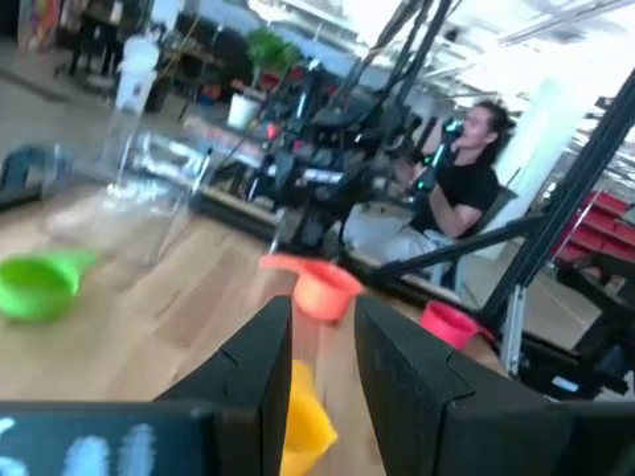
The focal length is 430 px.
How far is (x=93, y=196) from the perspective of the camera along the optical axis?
0.470 m

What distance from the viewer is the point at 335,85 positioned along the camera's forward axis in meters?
0.649

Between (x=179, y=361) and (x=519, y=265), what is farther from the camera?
(x=519, y=265)

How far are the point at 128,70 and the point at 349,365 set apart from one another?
4.748 meters

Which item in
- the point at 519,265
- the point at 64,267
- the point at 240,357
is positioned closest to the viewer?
the point at 240,357

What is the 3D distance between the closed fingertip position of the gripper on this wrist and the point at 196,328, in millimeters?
368

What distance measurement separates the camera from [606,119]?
2.254ft

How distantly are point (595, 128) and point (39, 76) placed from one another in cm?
512.8

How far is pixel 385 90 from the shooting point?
2.143 feet

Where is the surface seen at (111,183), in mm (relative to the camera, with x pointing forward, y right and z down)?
(485, -241, -64)

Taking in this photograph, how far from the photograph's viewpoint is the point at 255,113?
2.082 m

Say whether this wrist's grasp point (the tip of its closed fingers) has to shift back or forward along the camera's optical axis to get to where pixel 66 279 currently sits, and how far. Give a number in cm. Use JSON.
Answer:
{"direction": "forward", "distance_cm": 27.3}

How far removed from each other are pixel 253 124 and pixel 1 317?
1864 millimetres

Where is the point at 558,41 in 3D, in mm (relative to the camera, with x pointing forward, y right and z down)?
(4178, 2265, -1850)

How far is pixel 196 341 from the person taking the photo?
16.80 inches

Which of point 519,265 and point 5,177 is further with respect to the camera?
point 519,265

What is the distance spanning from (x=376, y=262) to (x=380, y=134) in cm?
30.8

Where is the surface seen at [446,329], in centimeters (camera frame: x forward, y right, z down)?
(64.4, 18.9, 13.6)

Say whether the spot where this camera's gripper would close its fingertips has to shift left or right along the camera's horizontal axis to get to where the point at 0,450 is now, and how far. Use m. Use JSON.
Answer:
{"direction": "left", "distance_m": 0.029}

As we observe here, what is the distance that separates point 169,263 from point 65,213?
0.449 feet

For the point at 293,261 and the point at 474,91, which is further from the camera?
the point at 474,91

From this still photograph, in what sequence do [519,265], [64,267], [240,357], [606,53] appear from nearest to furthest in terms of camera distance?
[240,357]
[64,267]
[519,265]
[606,53]

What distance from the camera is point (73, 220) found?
0.484m

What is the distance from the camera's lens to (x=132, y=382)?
1.119ft

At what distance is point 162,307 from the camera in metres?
0.453

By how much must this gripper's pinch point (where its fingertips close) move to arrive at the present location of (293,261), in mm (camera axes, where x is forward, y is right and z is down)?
(487, -38, 12)

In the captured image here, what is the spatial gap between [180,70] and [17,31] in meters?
1.905
